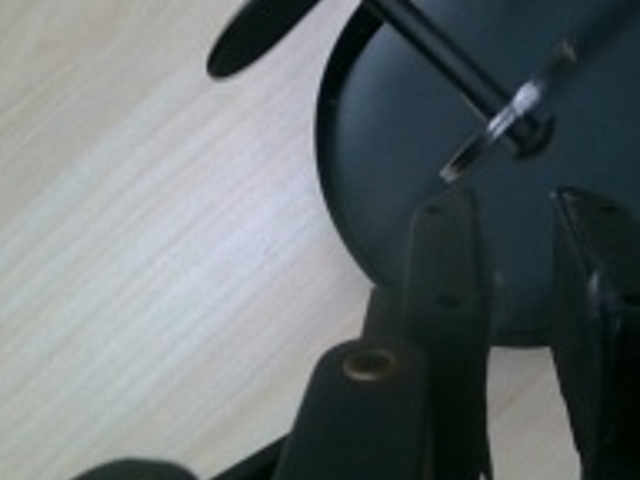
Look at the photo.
The surface at (x=175, y=401) vs the surface at (x=405, y=385): is the first one farther from the camera? Yep
The surface at (x=621, y=341) vs the surface at (x=68, y=355): is the first one farther from the camera? Nope
Estimate depth: the surface at (x=398, y=265). Give it in centimeters. About 29 centimetres.
